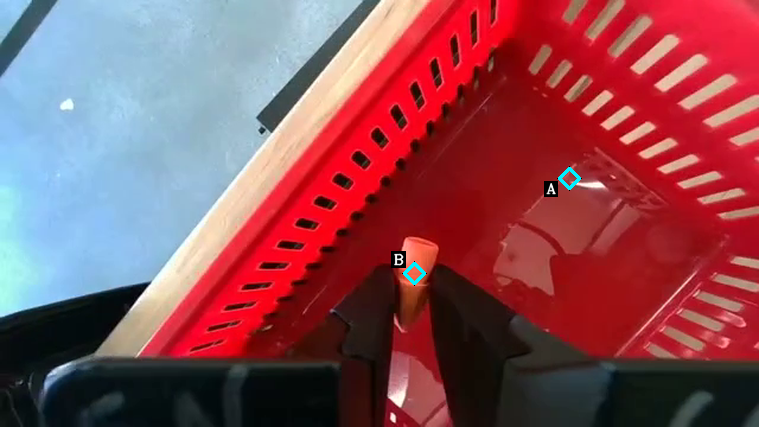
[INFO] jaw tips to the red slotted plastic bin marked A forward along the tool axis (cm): 2.4
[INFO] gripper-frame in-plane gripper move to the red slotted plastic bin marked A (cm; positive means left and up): (-5.0, 2.5)
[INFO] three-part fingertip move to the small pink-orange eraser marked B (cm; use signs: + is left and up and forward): (0.2, 1.0, -1.2)
